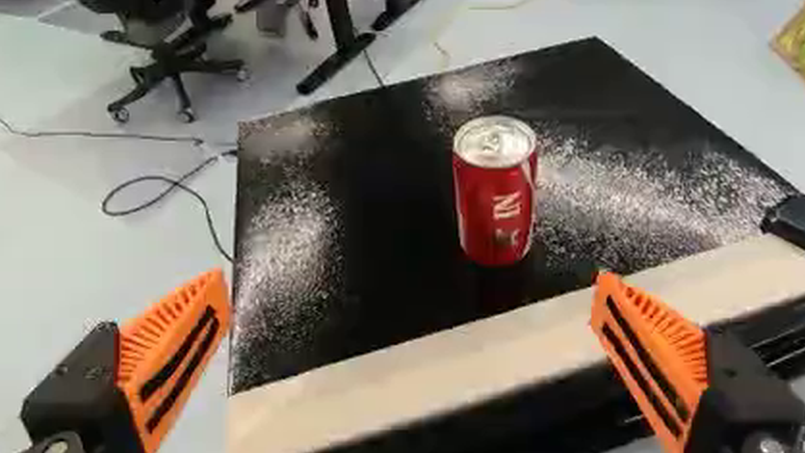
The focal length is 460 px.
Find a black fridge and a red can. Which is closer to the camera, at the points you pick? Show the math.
Black fridge: pixel (334, 299), depth ≈ 35.8 cm
Red can: pixel (495, 193), depth ≈ 30.8 cm
Depths: 30.8 < 35.8
Answer: red can
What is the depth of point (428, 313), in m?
0.339
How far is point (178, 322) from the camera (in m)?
0.144
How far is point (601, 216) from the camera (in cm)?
38.4
